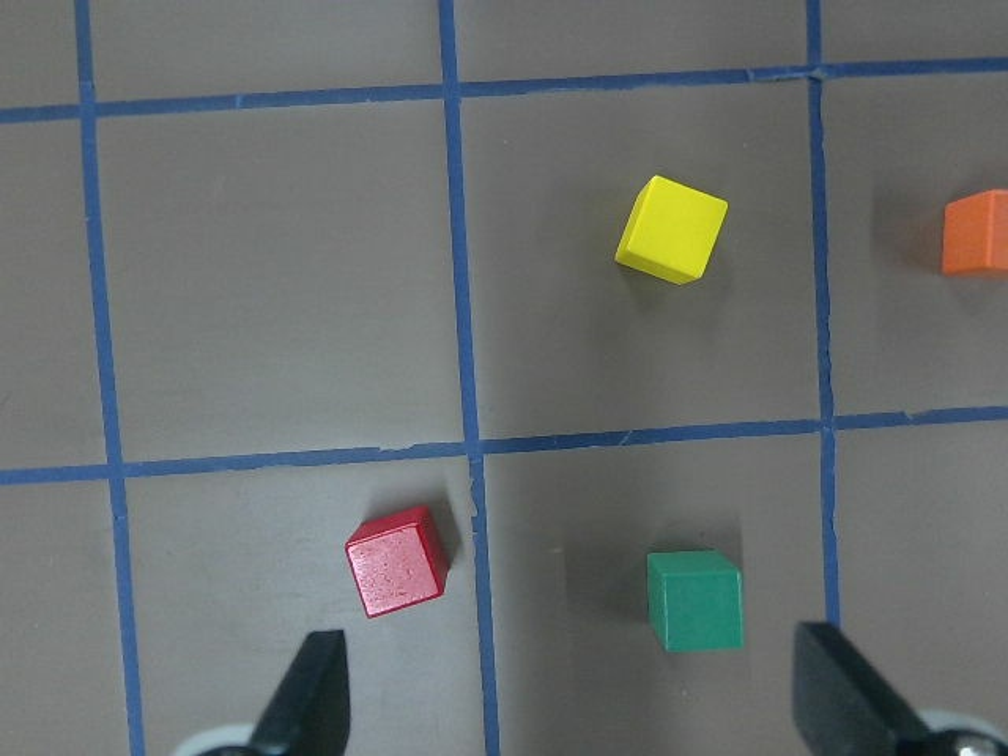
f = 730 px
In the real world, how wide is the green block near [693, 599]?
61 mm.

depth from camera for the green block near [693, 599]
450 mm.

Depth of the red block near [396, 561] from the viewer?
442 mm.

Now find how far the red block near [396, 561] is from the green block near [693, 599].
184 mm.

